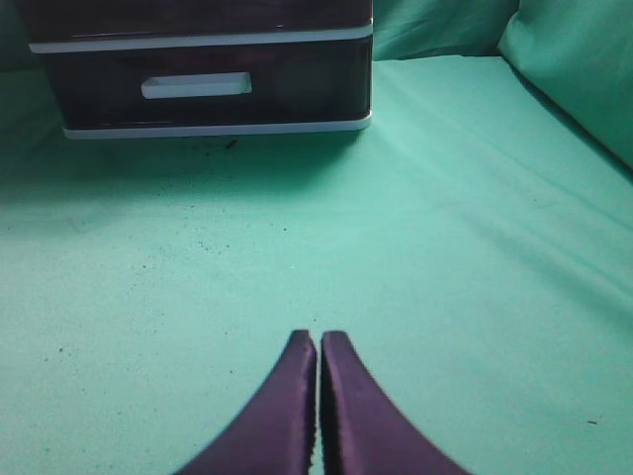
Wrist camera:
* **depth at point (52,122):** 21.2 in
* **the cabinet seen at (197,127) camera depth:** 19.1 in
